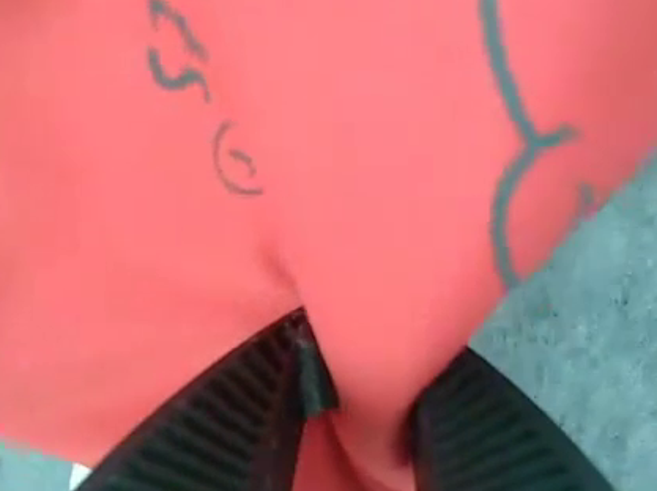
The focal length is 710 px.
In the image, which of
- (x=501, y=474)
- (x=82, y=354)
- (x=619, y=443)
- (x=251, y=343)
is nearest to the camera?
(x=501, y=474)

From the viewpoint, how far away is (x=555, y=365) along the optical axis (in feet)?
0.557

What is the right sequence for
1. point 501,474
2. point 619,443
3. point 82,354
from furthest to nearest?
point 619,443, point 82,354, point 501,474

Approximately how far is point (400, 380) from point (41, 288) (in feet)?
0.232

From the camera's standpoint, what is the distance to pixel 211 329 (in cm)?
14.1

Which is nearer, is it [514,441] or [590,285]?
[514,441]

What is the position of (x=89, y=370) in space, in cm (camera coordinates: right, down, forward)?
(-4.5, 2.4, 14.2)

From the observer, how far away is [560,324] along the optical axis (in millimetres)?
165

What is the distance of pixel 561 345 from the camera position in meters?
0.167

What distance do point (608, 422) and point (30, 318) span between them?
13.6cm

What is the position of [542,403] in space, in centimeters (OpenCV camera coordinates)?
(5.3, 3.9, 17.4)

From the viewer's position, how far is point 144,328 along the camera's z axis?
0.464 ft

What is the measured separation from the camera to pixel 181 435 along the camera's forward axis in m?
0.097

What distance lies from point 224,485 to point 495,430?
3.6 centimetres

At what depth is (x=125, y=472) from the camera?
0.090 metres

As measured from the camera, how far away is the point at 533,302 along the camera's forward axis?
161mm

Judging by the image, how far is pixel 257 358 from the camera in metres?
0.113

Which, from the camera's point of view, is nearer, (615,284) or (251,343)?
(251,343)

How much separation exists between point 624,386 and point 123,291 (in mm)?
121

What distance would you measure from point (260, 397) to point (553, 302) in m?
0.084

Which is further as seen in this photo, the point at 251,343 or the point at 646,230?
the point at 646,230

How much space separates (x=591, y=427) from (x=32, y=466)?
13.2cm

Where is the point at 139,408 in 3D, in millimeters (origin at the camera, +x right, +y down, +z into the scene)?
(-36, 31, 144)
